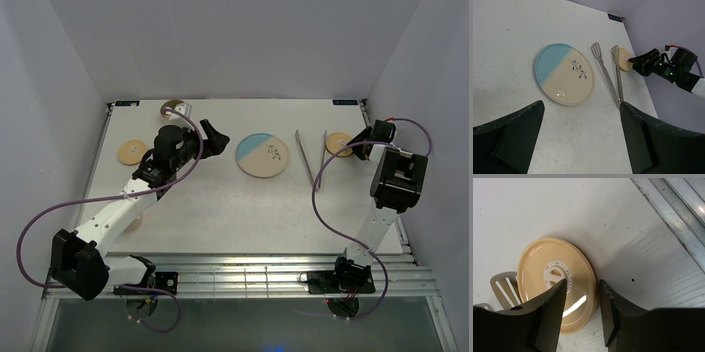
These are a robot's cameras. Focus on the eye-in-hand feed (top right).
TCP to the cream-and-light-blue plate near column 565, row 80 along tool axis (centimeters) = 21.8
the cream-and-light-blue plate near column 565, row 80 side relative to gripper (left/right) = left
